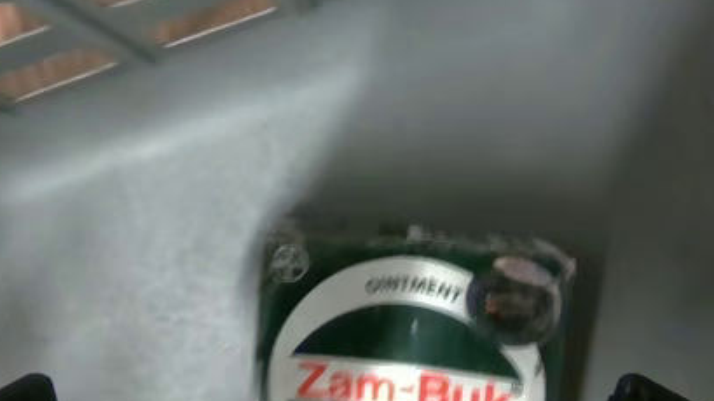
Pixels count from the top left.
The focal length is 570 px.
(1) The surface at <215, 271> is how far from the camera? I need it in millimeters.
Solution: It's about 141 millimeters away.
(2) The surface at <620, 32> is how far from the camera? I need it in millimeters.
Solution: It's about 130 millimeters away.
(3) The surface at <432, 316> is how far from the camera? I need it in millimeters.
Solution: It's about 114 millimeters away.
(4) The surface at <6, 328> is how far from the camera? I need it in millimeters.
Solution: It's about 146 millimeters away.
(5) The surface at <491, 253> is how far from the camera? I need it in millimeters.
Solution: It's about 114 millimeters away.
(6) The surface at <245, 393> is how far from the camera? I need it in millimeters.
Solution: It's about 142 millimeters away.
